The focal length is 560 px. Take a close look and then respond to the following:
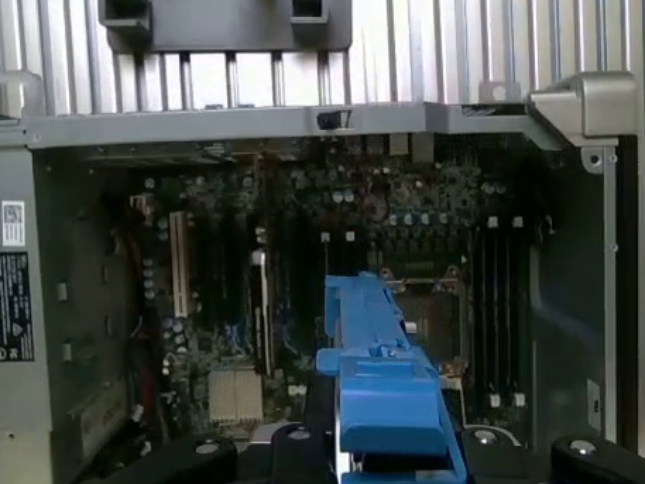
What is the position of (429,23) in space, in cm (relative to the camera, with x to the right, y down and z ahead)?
(9.1, -18.5, 46.7)

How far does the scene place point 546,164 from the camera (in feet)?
1.377

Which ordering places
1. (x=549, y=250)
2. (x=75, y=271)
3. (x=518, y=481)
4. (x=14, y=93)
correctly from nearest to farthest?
(x=518, y=481), (x=14, y=93), (x=75, y=271), (x=549, y=250)

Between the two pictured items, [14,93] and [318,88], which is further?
[318,88]

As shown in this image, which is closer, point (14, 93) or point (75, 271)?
point (14, 93)

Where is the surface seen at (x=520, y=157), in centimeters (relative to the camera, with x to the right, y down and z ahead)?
(16.4, -7.0, 46.1)

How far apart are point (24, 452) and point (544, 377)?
37.6cm

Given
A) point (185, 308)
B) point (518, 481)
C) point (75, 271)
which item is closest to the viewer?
point (518, 481)

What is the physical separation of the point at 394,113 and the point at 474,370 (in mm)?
260

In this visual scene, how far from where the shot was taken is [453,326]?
0.471m

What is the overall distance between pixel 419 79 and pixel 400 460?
0.411 metres

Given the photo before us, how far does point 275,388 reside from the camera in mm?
477

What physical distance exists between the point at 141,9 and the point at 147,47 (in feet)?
0.100

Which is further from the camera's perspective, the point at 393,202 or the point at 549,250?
the point at 393,202

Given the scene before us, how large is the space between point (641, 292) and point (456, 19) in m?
0.292

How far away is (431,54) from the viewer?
469 millimetres

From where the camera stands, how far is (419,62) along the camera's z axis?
0.469 meters

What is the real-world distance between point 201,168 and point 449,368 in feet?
0.877

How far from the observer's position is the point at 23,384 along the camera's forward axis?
327mm

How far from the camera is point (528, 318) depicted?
471 millimetres

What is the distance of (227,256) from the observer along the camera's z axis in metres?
0.468

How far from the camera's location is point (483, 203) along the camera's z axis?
0.463m

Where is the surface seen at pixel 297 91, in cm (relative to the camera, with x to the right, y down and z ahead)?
(-2.1, -12.8, 47.1)
